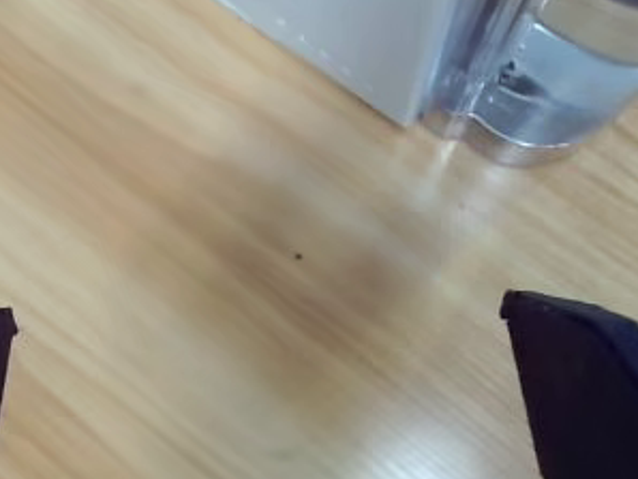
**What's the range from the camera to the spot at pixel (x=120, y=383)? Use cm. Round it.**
~28 cm

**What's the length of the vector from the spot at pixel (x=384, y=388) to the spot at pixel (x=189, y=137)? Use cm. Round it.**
~15 cm

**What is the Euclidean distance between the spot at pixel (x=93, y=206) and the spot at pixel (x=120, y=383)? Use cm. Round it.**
~9 cm

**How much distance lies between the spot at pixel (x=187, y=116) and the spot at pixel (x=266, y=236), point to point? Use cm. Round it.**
~7 cm

